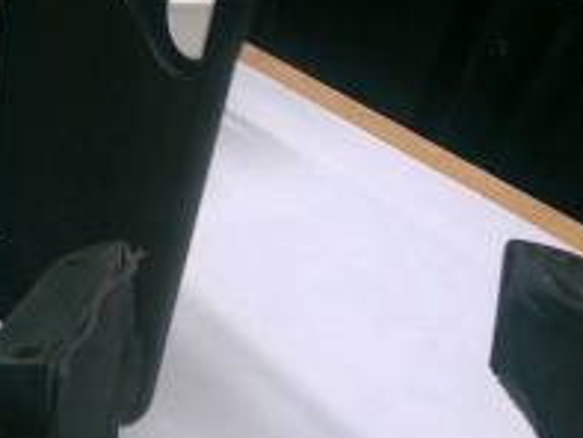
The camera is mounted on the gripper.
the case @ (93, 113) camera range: 0.16 m.
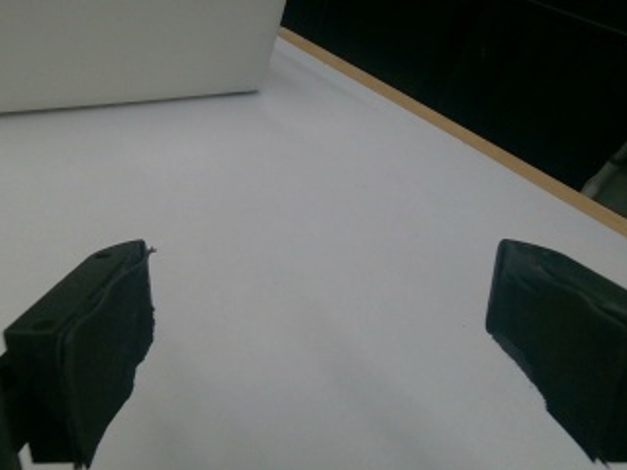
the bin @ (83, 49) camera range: 0.27 m.
